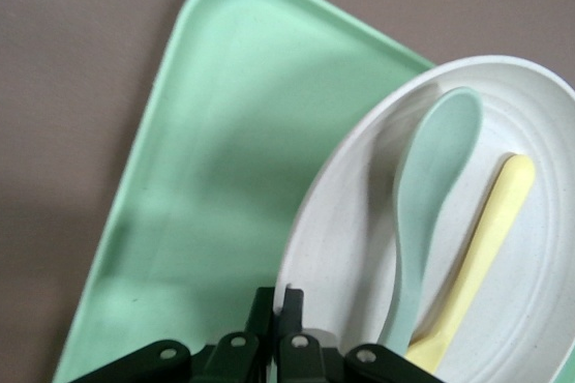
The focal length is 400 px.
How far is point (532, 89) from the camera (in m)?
0.176
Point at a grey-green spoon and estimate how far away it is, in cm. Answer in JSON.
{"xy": [440, 148], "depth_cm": 16.3}
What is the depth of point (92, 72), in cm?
15.6
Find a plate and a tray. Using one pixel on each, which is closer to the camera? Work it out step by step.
Plate: at (515, 337), depth ≈ 22.0 cm
Tray: at (270, 72), depth ≈ 17.9 cm
Depths: 17.9 < 22.0
Answer: tray
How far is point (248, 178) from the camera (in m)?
0.187
